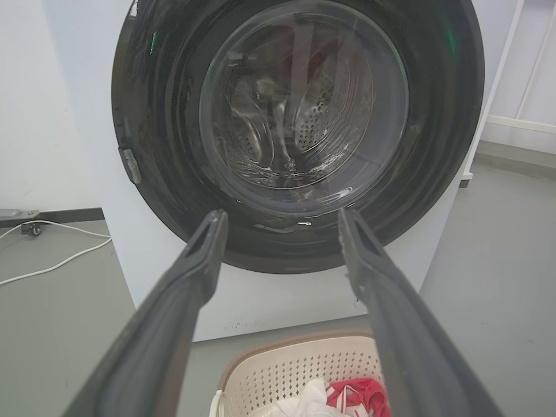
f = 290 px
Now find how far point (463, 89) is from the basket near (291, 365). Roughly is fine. About 0.53 meters
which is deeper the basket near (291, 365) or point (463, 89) The basket near (291, 365)
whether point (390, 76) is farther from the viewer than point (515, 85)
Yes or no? No
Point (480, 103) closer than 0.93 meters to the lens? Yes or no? Yes
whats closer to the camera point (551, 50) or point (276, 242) Point (276, 242)
